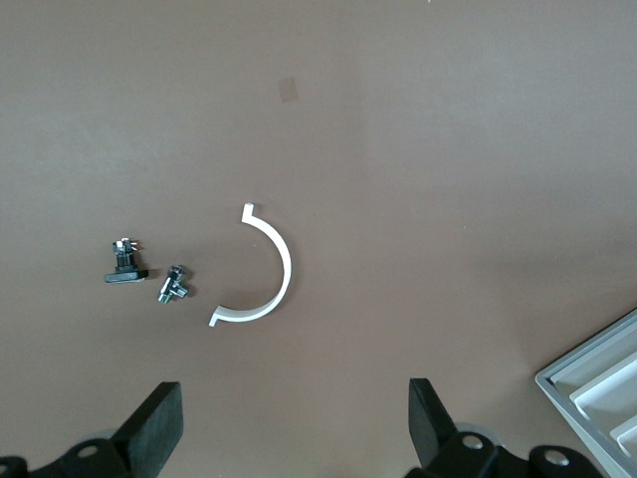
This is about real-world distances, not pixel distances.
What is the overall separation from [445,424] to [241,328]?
1.701 ft

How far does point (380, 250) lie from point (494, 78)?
277 mm

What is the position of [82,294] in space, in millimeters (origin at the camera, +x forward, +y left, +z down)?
(602, 377, 80)

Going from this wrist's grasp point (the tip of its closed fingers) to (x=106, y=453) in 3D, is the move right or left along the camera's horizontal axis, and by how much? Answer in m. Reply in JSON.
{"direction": "left", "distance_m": 0.048}

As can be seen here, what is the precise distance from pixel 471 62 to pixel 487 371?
0.453 meters

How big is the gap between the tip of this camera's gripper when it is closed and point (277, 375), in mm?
480

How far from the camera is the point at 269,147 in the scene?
0.543 meters

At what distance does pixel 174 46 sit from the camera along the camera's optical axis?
20.46 inches

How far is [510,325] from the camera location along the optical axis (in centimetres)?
58.0

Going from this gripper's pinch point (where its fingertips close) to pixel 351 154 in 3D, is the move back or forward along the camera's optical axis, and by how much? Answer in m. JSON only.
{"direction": "forward", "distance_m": 0.375}

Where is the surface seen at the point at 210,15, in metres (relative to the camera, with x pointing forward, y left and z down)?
(0.509, 0.148, -0.303)

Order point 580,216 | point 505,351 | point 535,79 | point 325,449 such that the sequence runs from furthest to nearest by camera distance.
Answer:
point 325,449 > point 505,351 > point 580,216 > point 535,79

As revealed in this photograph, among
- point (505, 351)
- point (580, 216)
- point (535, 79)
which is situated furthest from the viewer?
point (505, 351)

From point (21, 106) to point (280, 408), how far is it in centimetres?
59.5

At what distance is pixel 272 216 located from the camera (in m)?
0.563

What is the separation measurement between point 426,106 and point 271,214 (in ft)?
0.862

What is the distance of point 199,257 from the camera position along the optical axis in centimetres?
58.1

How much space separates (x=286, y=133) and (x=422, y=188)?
0.206 metres

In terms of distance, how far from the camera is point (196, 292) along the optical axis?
1.944 feet

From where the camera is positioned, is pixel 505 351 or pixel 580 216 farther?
pixel 505 351

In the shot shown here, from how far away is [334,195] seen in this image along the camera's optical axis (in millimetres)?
553

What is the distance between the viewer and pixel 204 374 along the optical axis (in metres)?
0.622

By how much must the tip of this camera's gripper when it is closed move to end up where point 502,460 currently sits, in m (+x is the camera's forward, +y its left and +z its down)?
(-0.063, -0.058, -0.005)

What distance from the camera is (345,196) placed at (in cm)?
55.2

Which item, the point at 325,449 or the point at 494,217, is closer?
the point at 494,217

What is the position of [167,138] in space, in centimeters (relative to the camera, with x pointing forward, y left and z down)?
(54.6, 21.9, -14.8)
